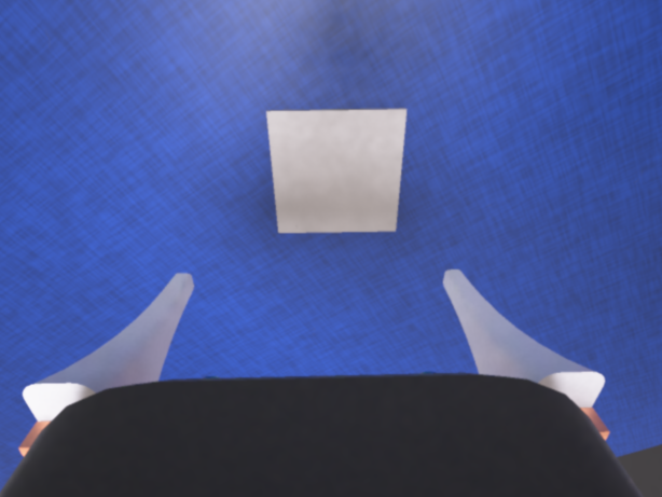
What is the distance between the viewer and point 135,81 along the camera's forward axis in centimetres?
17.6

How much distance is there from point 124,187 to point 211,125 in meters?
0.060

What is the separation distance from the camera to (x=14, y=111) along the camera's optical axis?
18.3cm

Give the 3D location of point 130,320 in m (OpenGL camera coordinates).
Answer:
(-0.132, -0.048, -0.255)

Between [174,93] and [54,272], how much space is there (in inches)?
5.47

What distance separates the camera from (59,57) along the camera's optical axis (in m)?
0.171

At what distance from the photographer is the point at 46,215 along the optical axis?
21.3cm

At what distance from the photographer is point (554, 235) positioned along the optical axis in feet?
0.730

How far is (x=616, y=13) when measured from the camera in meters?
0.164

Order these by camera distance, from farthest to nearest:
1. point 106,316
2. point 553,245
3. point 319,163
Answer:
1. point 106,316
2. point 553,245
3. point 319,163

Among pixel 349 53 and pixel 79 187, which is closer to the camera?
pixel 349 53

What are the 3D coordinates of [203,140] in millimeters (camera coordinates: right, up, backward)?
(-63, 53, -191)

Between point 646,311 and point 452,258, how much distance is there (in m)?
0.143

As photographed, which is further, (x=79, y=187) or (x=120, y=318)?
(x=120, y=318)

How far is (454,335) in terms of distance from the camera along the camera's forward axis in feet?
0.870

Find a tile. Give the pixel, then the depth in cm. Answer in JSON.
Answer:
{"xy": [336, 168], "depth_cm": 19.7}

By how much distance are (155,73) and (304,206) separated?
0.092m

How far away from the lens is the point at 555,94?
0.181 meters
